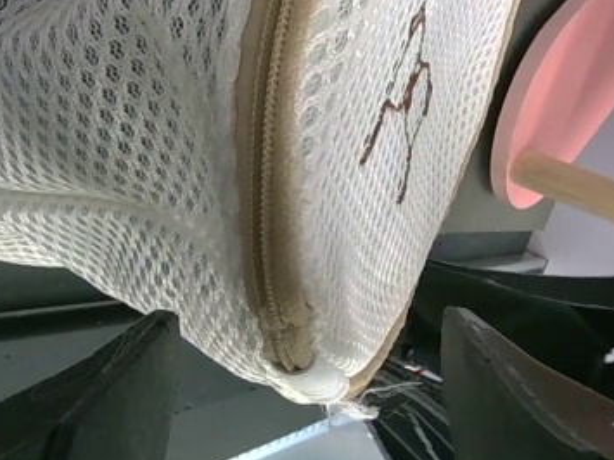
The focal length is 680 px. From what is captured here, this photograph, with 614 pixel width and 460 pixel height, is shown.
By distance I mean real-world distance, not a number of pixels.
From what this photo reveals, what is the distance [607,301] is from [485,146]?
0.34 m

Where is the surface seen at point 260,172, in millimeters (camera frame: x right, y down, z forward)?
(-8, -10, 119)

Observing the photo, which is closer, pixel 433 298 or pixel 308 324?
pixel 308 324

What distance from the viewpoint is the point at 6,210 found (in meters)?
0.17

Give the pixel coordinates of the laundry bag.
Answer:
(139,76)

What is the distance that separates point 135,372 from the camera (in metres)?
0.11

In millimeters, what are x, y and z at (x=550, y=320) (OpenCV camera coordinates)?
(89, 33, 247)

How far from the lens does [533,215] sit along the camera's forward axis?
73.9 centimetres

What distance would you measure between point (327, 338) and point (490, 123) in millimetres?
440

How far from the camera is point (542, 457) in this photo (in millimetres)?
82

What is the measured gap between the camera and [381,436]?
0.818 ft

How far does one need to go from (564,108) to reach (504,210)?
11.5 centimetres

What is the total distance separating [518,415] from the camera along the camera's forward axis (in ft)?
0.30

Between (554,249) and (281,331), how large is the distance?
0.77 meters

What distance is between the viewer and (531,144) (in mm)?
563

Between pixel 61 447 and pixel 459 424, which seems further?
pixel 459 424

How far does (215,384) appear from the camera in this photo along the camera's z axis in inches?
15.64

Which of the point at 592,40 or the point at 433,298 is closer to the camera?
the point at 433,298
